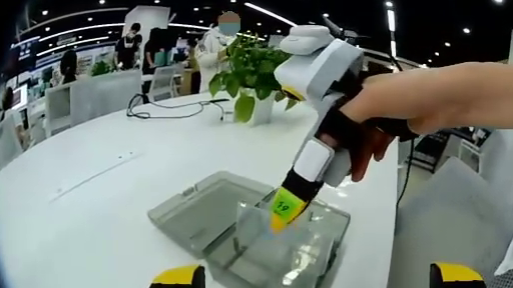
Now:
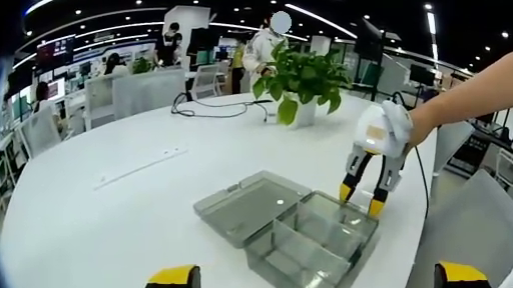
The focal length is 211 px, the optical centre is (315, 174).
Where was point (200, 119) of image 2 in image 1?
[156, 121]
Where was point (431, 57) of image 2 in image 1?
[389, 54]
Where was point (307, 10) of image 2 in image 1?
[266, 9]
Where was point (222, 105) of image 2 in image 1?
[178, 106]
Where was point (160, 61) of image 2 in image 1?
[120, 64]
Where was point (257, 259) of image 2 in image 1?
[220, 269]
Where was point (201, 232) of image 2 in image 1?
[159, 242]
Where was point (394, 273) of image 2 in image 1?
[372, 270]
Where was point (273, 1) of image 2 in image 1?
[232, 0]
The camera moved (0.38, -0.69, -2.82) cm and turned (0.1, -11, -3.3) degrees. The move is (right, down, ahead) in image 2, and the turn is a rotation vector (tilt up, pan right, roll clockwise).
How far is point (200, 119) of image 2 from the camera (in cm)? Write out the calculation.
Match in image 1: (156, 121)
Lens distortion: too large to triangulate
Depth ~ 71.5 cm
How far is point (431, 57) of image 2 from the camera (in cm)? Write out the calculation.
Match in image 1: (389, 54)
Lens distortion: too large to triangulate
Depth ~ 451.2 cm
